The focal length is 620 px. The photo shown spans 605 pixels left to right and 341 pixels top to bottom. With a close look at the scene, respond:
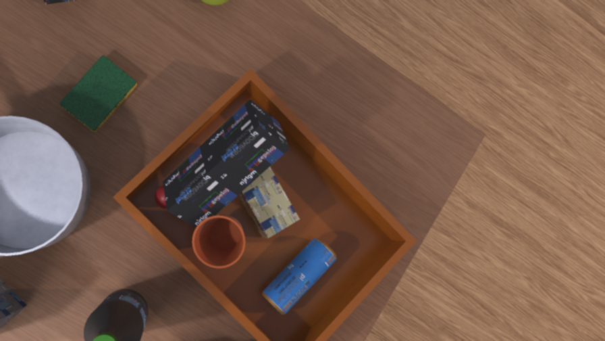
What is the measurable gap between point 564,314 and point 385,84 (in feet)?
4.186

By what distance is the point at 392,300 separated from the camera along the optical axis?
1.890 m

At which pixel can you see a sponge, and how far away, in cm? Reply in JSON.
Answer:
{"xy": [98, 93], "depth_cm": 100.6}

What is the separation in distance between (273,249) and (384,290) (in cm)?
21.4

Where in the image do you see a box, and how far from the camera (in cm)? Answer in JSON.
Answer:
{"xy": [268, 205], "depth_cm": 99.7}

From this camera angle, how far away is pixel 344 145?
1108 millimetres

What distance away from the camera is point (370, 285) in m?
1.018

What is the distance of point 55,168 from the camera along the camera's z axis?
1.002 meters

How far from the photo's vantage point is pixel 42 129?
956 mm

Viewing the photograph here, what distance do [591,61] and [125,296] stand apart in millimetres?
1814

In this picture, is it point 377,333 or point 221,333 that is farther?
point 377,333

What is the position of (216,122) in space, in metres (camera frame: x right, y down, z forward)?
(-0.148, -0.083, 1.063)

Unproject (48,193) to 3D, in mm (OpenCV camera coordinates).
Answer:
(-411, 38, 997)

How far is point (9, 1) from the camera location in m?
1.014

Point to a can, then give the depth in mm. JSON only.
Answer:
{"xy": [299, 275], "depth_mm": 1016}

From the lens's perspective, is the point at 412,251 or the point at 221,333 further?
the point at 412,251

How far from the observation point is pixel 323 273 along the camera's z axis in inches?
42.42

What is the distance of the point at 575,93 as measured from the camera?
2.082 metres

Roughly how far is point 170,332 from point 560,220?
1474 millimetres

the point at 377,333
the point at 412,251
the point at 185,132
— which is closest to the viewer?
the point at 185,132
